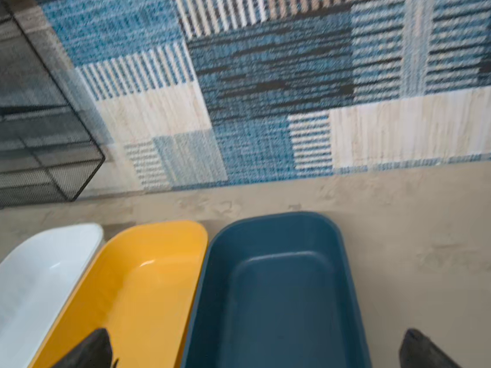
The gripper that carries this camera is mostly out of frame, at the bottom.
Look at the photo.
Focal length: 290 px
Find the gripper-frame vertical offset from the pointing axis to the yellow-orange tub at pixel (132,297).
Shift 9.1 in down.
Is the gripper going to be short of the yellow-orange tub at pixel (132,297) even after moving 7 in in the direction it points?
Yes
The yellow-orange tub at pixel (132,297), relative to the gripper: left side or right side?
The yellow-orange tub at pixel (132,297)? left.
